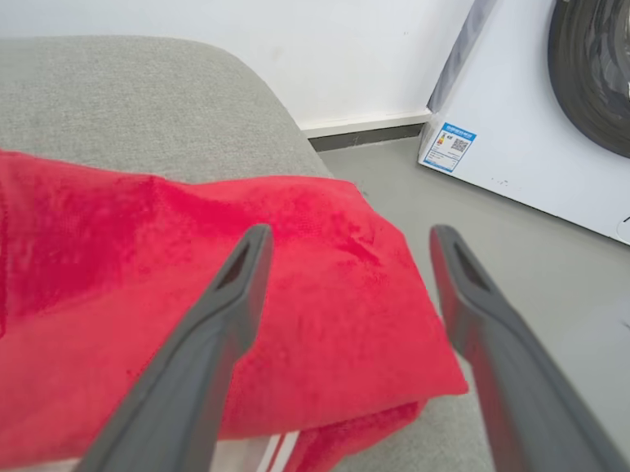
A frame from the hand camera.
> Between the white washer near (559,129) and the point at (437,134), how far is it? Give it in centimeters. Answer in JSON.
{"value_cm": 22.2}
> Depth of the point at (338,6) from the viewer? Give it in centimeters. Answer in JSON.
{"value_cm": 59.2}
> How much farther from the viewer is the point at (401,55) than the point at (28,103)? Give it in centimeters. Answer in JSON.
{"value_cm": 46.1}
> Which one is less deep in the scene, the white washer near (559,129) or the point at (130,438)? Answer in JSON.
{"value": "point at (130,438)"}
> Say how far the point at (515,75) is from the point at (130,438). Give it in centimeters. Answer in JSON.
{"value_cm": 75.1}
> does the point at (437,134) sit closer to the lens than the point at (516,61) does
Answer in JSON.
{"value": false}
